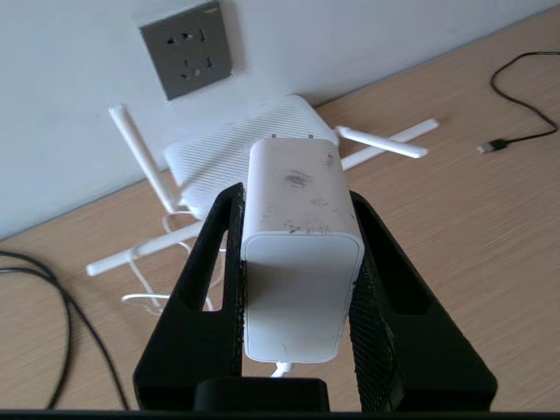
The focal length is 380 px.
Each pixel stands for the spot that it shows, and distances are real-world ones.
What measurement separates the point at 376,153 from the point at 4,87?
389 millimetres

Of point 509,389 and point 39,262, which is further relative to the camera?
point 39,262

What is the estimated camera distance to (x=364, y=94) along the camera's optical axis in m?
0.538

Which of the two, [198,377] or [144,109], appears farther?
[144,109]

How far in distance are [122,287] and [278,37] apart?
0.336 metres

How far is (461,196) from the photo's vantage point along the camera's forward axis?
42.2 centimetres

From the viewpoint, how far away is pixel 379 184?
443 millimetres

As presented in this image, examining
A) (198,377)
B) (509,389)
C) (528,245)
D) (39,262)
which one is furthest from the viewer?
(39,262)

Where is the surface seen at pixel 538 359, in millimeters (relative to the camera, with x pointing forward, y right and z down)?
(324, 216, 125)

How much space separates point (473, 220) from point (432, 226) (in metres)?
0.042

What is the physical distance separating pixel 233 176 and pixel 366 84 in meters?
0.256

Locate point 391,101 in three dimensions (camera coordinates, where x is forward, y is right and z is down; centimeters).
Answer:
(52.3, 15.0, -14.8)

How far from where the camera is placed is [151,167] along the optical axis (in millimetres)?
370

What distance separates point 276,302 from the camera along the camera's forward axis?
100 mm

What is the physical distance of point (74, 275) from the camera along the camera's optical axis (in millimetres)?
424

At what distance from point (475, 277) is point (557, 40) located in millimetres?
418

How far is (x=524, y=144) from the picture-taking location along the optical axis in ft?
1.496

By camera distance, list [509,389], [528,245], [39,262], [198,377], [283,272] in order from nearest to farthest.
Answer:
1. [198,377]
2. [283,272]
3. [509,389]
4. [528,245]
5. [39,262]

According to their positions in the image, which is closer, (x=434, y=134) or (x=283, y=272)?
(x=283, y=272)

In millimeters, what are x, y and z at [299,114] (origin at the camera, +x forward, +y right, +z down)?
(477, 23, -119)

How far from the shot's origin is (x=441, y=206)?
1.370ft

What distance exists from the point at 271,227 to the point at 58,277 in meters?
0.431

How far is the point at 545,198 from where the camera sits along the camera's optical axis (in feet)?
1.346
